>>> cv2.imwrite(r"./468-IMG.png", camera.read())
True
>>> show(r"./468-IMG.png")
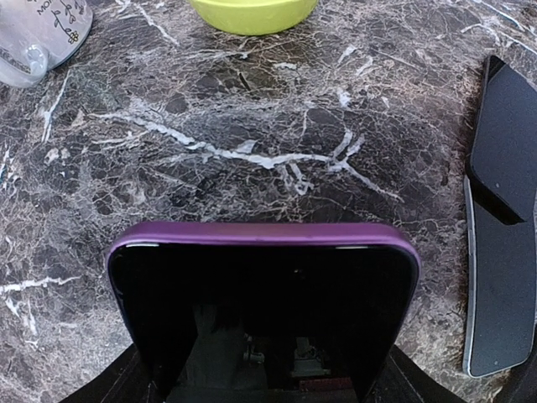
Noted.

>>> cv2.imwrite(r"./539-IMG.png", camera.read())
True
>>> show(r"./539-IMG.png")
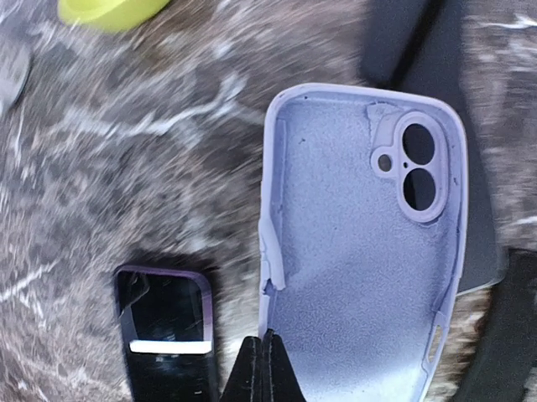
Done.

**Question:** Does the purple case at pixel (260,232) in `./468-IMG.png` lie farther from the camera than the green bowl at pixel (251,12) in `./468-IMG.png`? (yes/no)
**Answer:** no

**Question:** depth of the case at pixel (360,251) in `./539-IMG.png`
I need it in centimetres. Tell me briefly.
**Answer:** 9.4 cm from the camera.

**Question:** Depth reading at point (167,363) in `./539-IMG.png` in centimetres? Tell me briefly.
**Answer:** Somewhere near 16.9 cm.

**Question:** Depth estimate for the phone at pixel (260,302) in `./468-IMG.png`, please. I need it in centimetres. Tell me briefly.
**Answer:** The depth is 6.4 cm.

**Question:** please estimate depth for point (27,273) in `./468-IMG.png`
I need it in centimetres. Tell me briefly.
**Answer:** Point (27,273) in `./468-IMG.png` sits about 16.8 cm away.

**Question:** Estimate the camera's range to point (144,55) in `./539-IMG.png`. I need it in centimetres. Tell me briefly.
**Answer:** I'd say 19.5 cm.

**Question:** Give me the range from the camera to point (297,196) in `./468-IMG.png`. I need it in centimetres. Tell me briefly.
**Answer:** Maybe 17.0 cm.

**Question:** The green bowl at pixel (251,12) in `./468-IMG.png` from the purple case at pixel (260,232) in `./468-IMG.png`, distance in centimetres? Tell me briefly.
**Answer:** roughly 14.8 cm

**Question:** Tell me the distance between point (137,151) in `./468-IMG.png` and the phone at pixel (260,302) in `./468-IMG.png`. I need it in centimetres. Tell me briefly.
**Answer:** Around 15.4 cm.

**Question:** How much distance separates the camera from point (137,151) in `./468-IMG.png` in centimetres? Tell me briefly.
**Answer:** 18.0 cm.

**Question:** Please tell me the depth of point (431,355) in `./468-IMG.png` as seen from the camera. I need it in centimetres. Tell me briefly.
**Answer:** 14.7 cm, roughly.

